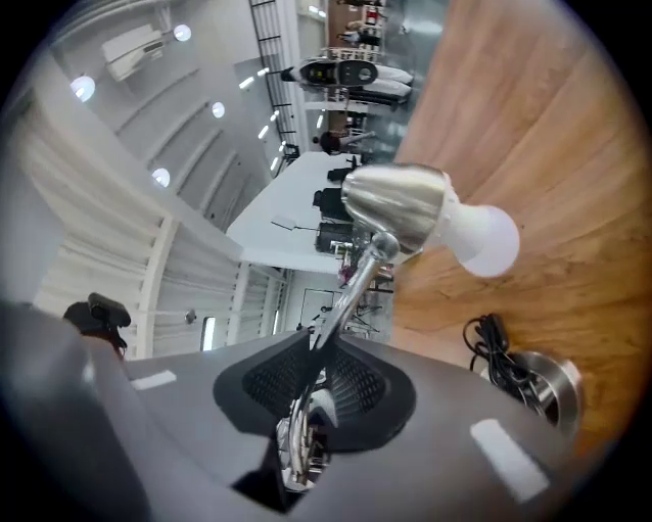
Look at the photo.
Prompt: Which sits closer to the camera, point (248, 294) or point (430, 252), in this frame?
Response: point (430, 252)

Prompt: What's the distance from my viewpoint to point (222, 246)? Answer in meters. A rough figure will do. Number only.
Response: 2.2

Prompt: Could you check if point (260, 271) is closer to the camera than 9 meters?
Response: Yes.

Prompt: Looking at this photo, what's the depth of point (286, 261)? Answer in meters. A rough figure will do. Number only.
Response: 2.8

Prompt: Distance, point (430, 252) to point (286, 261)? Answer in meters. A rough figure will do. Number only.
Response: 2.7

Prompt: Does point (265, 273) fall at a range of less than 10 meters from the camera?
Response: Yes.

